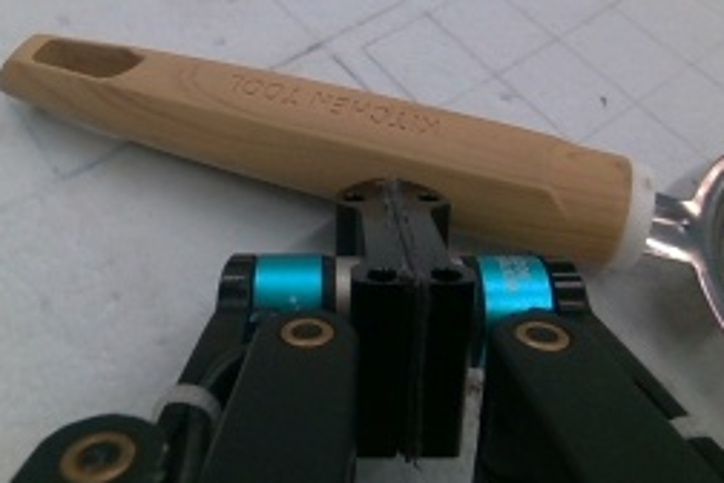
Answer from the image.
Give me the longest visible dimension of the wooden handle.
approximately 12.5 cm
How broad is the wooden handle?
approximately 1.8 cm
